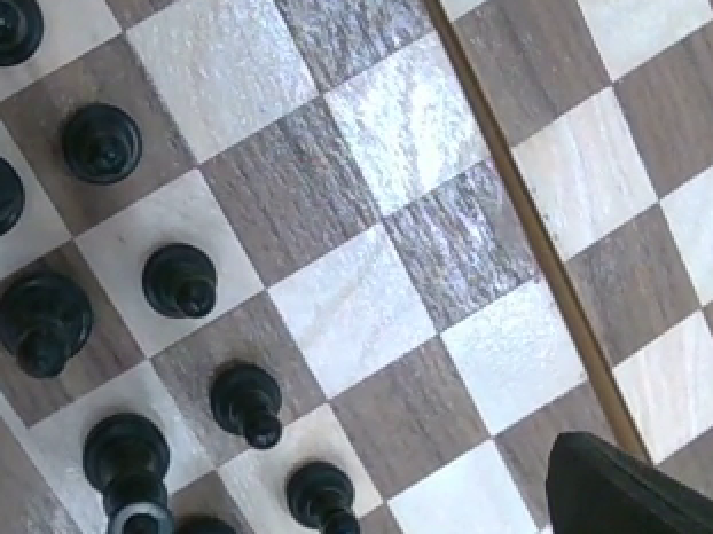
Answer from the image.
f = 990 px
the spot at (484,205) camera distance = 23 cm
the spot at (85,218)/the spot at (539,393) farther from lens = the spot at (539,393)
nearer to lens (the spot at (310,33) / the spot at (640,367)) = the spot at (310,33)
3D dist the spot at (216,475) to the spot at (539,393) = 8 cm
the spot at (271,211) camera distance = 21 cm
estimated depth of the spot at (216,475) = 22 cm
